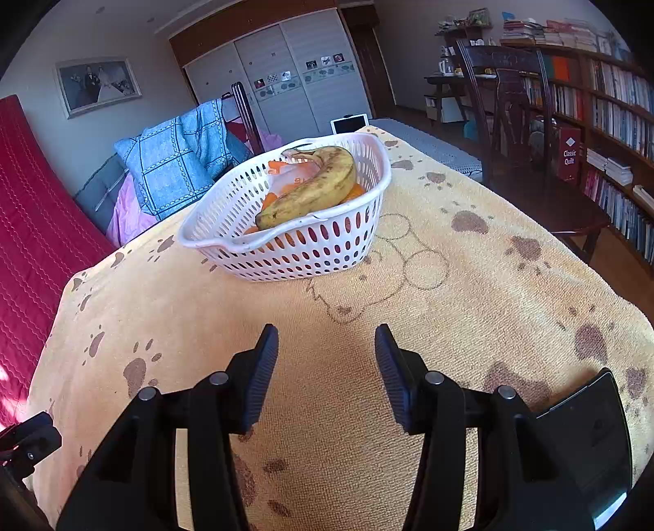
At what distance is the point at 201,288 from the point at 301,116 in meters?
3.635

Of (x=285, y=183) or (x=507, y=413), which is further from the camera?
(x=285, y=183)

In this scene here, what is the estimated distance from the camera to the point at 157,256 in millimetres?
334

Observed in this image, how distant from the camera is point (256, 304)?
0.654 ft

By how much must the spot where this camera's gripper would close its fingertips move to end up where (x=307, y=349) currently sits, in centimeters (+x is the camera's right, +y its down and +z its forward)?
(-1.2, 1.6, 2.8)

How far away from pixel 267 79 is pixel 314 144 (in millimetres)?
3635

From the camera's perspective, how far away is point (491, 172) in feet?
2.514

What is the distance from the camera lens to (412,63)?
2704 millimetres

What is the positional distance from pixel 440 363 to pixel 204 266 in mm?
253

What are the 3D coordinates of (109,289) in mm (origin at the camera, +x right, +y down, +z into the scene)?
(-373, 37, 319)

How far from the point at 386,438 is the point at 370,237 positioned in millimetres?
126

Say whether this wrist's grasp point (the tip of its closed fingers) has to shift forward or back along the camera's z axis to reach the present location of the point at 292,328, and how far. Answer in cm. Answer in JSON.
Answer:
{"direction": "forward", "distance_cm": 4.4}

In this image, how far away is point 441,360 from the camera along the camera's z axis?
0.124 m

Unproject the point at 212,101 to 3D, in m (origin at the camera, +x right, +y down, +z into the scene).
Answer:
(-0.353, -0.529, 0.612)

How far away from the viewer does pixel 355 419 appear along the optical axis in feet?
0.380

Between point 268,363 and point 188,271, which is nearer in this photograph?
point 268,363

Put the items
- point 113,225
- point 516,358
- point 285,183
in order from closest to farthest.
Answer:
1. point 516,358
2. point 285,183
3. point 113,225

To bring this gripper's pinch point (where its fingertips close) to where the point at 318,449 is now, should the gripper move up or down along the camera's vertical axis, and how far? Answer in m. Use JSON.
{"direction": "down", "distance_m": 0.059}

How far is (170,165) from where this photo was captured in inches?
22.63

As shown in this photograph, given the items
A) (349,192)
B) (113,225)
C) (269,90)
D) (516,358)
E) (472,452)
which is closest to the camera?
(472,452)

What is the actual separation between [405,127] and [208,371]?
6.606ft

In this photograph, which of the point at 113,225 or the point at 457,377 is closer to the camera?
the point at 457,377

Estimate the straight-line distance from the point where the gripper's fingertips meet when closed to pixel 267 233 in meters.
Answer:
0.063

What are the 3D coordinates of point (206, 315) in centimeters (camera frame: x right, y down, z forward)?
(-10.7, 4.3, 20.7)

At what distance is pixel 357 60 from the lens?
262.6cm

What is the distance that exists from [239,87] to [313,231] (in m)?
0.754

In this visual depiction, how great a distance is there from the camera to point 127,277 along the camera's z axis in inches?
12.76
